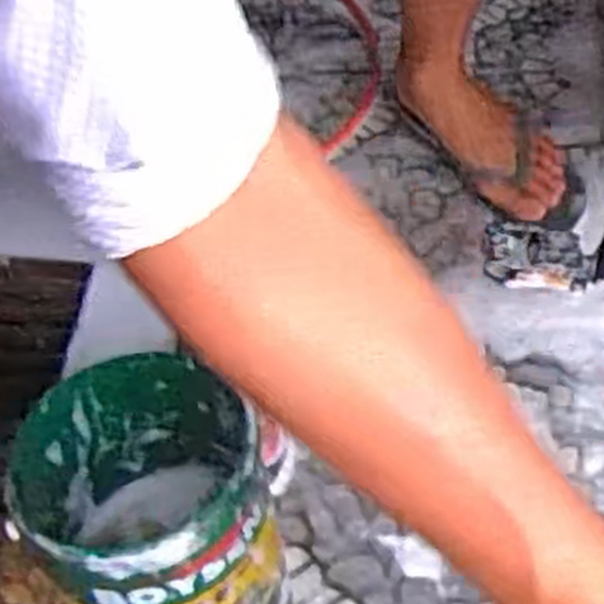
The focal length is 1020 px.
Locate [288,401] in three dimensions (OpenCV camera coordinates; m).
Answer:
(-0.004, 0.034, 0.351)

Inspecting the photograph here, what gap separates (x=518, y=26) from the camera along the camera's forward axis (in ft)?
4.19

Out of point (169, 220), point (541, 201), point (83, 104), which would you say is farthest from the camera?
point (541, 201)

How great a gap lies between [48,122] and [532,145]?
0.83 m

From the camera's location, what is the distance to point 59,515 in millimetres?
791

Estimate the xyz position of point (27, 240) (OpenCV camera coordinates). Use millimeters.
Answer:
(-316, -72, 1211)

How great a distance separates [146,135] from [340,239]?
3.20 inches

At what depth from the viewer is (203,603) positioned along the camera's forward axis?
711 millimetres

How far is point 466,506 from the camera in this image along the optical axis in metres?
0.35

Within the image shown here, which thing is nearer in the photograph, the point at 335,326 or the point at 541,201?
the point at 335,326

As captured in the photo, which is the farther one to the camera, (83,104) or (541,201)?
(541,201)

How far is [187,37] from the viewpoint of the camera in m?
0.31

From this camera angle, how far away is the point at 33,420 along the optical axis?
0.73 meters

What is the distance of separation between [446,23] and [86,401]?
1.505 feet

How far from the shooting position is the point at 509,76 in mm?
1219

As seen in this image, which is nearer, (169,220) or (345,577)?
(169,220)

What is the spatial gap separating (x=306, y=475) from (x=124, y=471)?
155 mm

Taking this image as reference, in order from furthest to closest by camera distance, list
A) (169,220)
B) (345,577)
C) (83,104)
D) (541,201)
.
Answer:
(541,201), (345,577), (169,220), (83,104)

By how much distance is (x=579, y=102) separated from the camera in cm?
121.4

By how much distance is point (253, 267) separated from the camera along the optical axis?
340mm

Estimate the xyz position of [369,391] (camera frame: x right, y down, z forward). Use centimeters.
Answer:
(2.3, 3.0, 34.8)

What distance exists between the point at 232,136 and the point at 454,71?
751mm

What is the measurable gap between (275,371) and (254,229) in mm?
48
